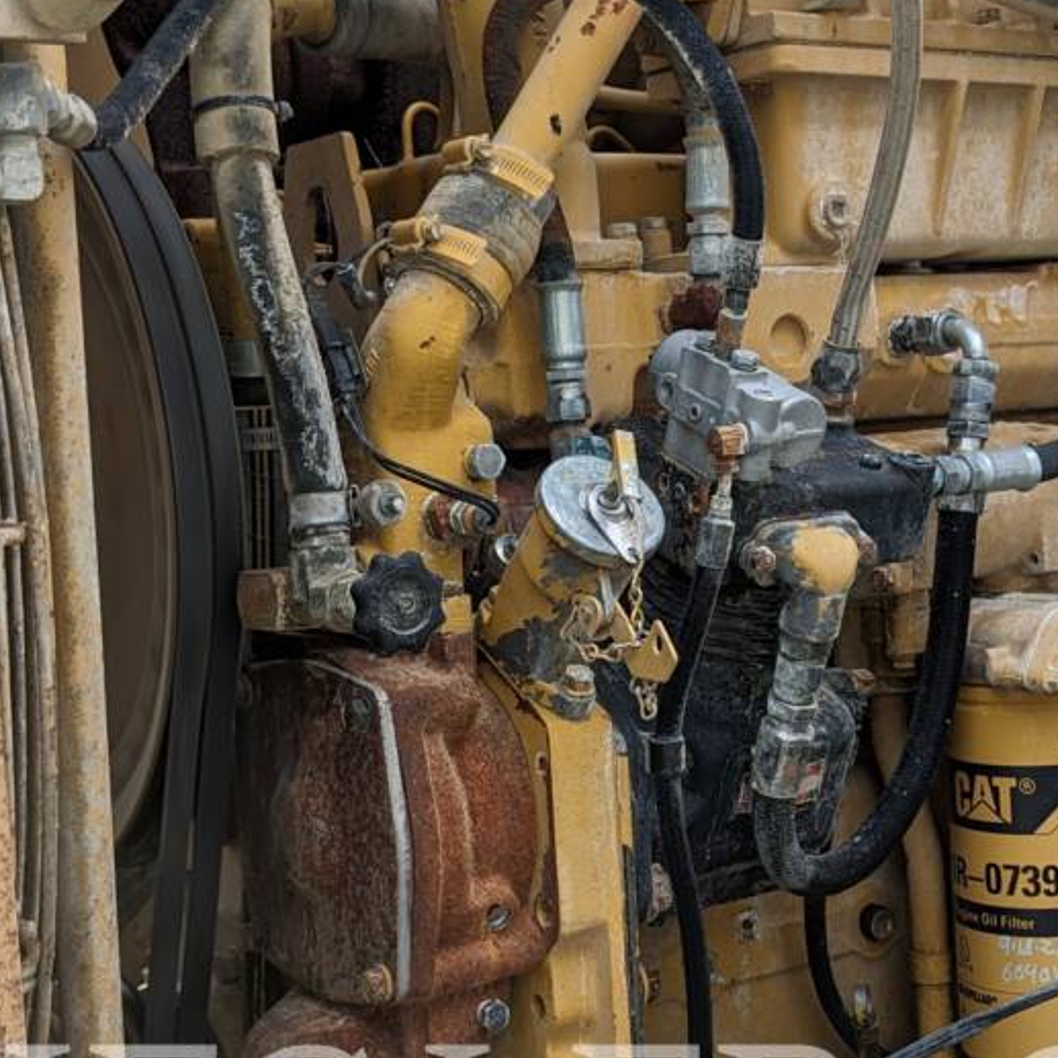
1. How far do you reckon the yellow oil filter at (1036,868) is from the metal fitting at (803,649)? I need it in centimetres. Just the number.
30
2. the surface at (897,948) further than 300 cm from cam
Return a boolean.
false
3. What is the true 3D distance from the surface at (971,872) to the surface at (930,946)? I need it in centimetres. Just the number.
9
